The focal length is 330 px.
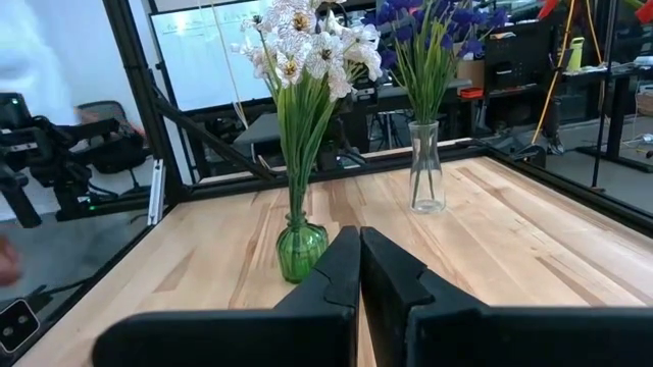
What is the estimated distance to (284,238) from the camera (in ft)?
1.349

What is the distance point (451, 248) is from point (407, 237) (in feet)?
0.215

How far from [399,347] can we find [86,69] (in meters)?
3.330

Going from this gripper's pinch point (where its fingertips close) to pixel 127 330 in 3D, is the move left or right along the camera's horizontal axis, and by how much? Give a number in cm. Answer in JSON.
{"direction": "left", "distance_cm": 3.2}

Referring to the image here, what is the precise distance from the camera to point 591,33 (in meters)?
2.608

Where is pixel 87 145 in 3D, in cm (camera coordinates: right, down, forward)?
(-58.5, -9.4, 78.2)

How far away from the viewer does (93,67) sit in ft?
8.570

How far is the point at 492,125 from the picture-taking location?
314.0cm

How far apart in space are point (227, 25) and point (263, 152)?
2373 millimetres

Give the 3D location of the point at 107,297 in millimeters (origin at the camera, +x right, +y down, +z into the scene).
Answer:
(-298, 149, 434)

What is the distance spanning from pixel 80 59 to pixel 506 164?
311.1 centimetres

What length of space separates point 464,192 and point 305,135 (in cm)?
35.9

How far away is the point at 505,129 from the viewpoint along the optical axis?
3.112 meters

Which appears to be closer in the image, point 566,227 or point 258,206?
point 566,227

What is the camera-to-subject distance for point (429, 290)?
0.213 feet

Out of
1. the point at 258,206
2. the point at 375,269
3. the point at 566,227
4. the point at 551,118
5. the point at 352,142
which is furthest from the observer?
the point at 551,118

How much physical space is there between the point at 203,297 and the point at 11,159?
618mm

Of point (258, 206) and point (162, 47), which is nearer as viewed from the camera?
point (258, 206)

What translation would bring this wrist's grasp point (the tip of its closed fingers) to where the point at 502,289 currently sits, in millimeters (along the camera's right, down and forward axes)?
(170, 92, 240)

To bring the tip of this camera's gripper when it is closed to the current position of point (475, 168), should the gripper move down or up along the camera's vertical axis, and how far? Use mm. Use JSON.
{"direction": "up", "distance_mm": 53}

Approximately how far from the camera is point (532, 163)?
0.657 meters

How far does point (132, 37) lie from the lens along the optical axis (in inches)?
25.35

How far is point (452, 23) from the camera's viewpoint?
419mm

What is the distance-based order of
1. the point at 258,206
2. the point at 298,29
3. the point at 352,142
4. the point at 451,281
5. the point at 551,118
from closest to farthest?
the point at 298,29 < the point at 451,281 < the point at 258,206 < the point at 352,142 < the point at 551,118

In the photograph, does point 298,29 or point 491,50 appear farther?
point 491,50

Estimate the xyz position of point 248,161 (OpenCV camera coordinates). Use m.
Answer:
(-0.190, -0.052, 0.751)

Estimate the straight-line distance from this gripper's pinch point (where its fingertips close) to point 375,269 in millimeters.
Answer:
28
